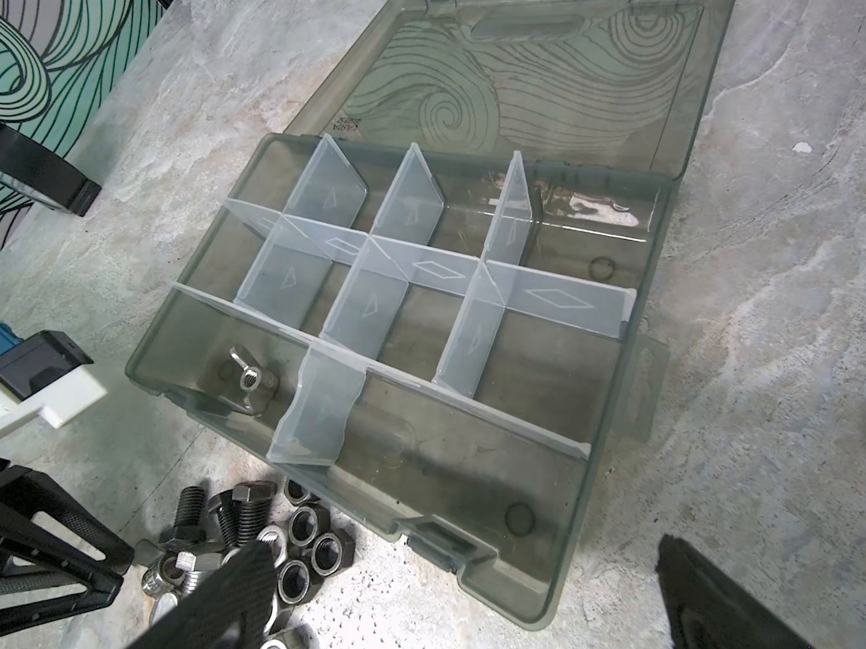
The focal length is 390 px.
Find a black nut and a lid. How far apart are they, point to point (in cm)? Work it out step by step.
Black nut: pixel (333, 547), depth: about 22.4 cm
Lid: pixel (567, 82), depth: about 29.2 cm
Difference across the image: about 33.1 cm
Depth difference = 29.2 - 22.4 = 6.8 cm
Distance = sqrt(difference across the image^2 + depth difference^2) = sqrt(33.1^2 + 6.8^2) = 33.8 cm
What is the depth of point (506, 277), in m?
0.199
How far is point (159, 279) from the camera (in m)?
0.366
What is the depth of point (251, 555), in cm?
8.6
